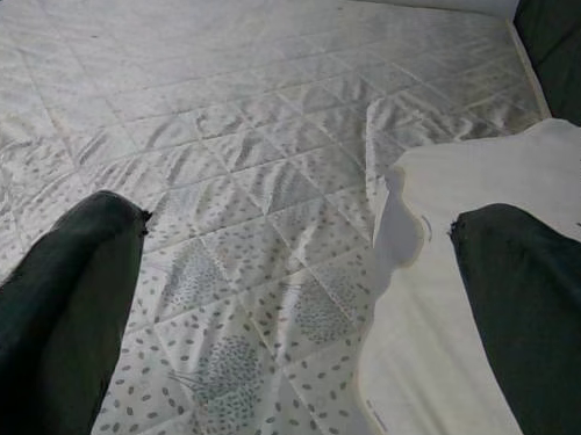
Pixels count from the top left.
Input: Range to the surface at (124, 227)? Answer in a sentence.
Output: Its depth is about 8.6 cm.
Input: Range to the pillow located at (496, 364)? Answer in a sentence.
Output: Its depth is about 9.1 cm.
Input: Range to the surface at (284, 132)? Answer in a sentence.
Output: Its depth is about 76.4 cm.
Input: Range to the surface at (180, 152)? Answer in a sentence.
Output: Its depth is about 71.0 cm.
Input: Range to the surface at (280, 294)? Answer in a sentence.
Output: Its depth is about 54.5 cm.
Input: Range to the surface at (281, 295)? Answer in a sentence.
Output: Its depth is about 54.4 cm.
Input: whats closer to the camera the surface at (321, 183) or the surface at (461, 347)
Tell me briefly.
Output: The surface at (461, 347).
